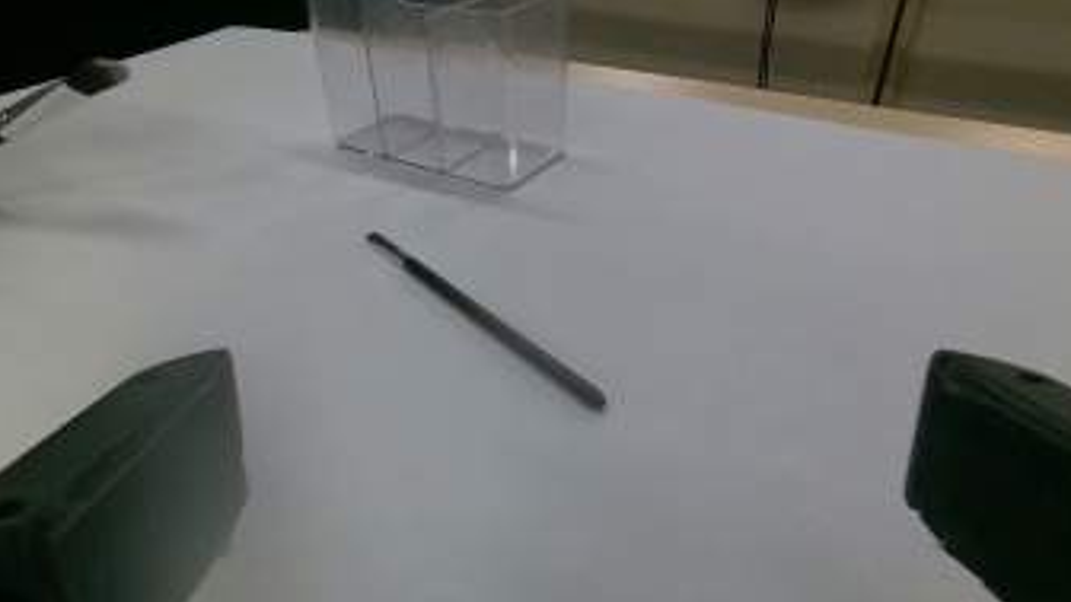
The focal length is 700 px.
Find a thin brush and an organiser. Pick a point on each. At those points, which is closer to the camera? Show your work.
Thin brush: at (482, 320), depth: about 25.8 cm
Organiser: at (444, 55), depth: about 32.0 cm
Compare the depths: 25.8 < 32.0
Closer to the camera: thin brush
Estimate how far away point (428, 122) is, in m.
0.349
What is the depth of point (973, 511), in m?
0.075
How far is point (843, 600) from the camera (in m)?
0.164
